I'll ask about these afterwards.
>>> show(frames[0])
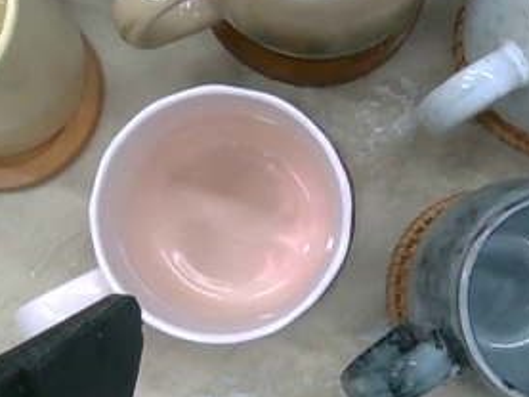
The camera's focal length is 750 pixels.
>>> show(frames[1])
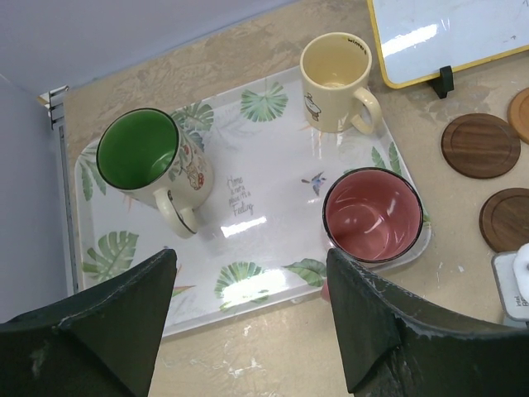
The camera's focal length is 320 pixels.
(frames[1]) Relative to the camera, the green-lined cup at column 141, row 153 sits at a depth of 42.2 cm.
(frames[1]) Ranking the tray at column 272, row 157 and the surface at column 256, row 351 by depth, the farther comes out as the tray at column 272, row 157.
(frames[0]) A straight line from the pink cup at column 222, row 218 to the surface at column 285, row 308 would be 8.4 cm long.
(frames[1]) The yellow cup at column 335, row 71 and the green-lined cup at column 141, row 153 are 27.7 cm apart.
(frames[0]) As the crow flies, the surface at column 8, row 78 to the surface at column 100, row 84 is 8.5 cm.
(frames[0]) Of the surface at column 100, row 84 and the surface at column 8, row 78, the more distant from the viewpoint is the surface at column 100, row 84.
